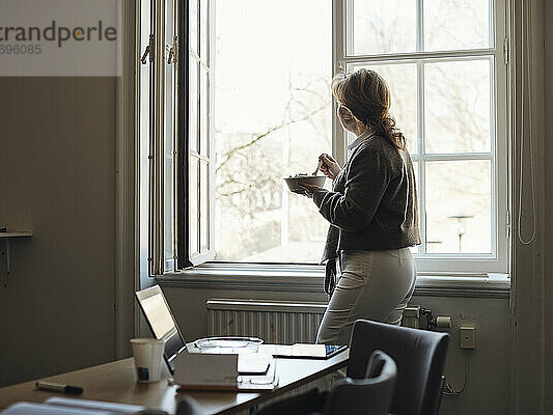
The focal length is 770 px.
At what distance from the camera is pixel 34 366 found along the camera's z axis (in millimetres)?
3458

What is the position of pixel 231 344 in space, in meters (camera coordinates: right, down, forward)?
(-0.13, 0.40, 2.24)

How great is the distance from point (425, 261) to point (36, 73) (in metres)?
1.92

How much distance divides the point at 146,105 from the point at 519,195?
1.59 meters

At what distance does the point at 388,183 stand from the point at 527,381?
0.97 m

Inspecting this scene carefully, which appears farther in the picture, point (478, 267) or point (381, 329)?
point (478, 267)

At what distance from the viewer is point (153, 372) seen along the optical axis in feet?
6.10

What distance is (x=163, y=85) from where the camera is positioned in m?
3.25

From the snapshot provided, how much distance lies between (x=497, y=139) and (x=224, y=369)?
1935 mm

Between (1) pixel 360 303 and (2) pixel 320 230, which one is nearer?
(1) pixel 360 303

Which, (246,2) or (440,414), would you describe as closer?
(440,414)

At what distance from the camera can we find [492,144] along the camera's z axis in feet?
10.8

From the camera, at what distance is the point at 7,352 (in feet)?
11.4

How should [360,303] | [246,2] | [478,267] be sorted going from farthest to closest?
[246,2] > [478,267] > [360,303]

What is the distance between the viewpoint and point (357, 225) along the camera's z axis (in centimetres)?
265

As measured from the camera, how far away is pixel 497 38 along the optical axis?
3.30 m

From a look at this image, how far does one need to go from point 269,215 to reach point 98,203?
139 cm

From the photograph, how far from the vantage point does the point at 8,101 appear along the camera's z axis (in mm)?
3511

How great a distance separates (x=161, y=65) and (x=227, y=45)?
77 cm

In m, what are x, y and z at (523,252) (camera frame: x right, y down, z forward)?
(0.94, 0.17, 2.94)

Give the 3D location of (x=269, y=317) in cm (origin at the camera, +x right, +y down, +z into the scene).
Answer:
(-3, 46, 325)

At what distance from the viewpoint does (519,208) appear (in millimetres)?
2945

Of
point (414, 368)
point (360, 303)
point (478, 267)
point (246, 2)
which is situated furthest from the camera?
point (246, 2)
